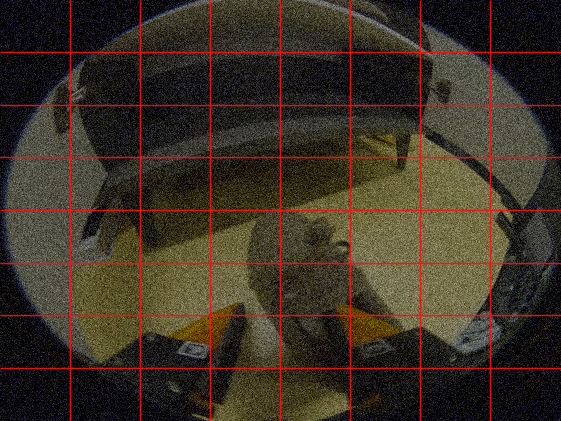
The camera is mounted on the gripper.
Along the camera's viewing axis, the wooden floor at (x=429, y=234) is 8.1 in out.
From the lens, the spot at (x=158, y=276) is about 6.6 in away.
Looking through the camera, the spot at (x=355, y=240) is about 8.0 in away.
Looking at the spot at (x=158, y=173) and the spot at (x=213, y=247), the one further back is the spot at (x=213, y=247).
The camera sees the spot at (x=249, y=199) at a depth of 10.1 in.
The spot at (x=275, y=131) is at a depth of 6.1 in.
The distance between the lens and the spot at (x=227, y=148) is 5.5 in.
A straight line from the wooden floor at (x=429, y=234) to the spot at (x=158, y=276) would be 14.2 in long.
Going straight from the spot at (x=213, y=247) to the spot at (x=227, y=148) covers 4.9 in.
